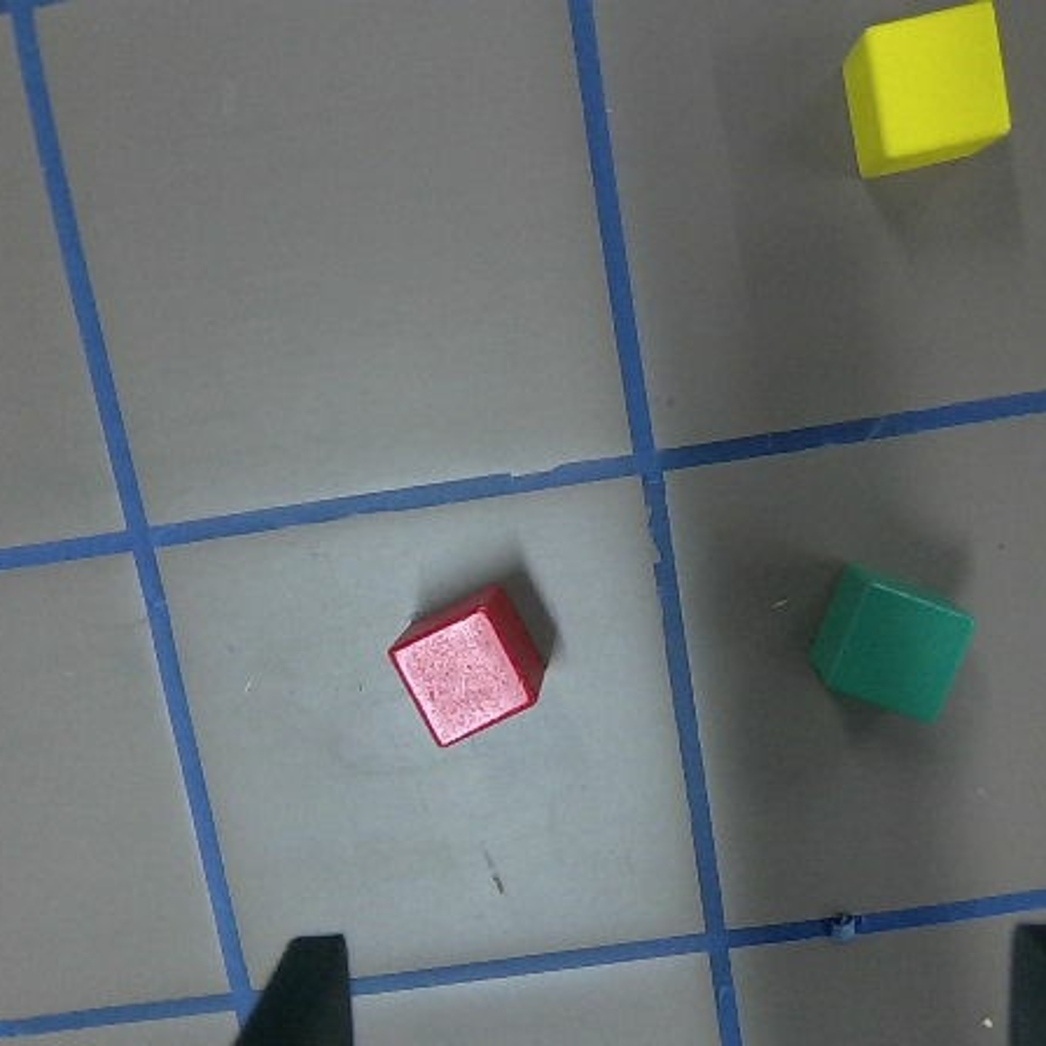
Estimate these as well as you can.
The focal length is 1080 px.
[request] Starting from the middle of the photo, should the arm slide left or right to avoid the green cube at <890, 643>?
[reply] left
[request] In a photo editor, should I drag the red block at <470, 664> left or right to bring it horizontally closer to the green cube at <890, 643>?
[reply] right
